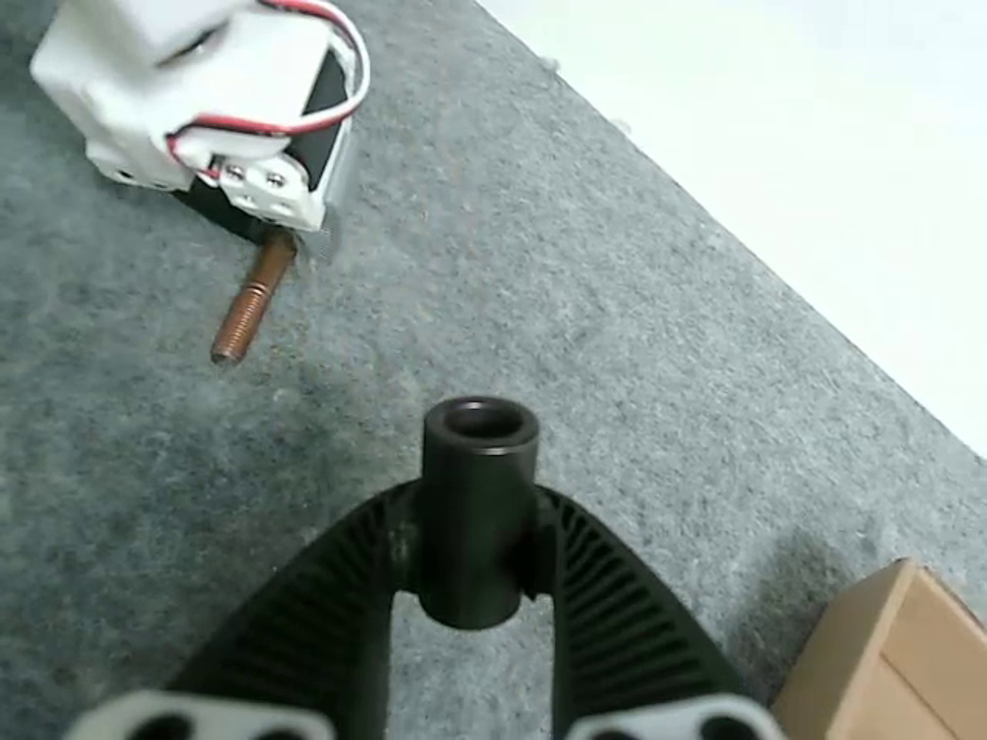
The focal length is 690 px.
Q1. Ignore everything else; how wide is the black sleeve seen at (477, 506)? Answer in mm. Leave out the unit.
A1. 21

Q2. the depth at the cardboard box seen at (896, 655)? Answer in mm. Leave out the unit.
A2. 269

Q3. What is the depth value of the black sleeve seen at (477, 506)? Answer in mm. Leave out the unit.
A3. 114

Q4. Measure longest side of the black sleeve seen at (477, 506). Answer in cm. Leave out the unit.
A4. 4.1

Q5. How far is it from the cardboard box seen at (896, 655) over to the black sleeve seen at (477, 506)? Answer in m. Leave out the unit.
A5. 0.236

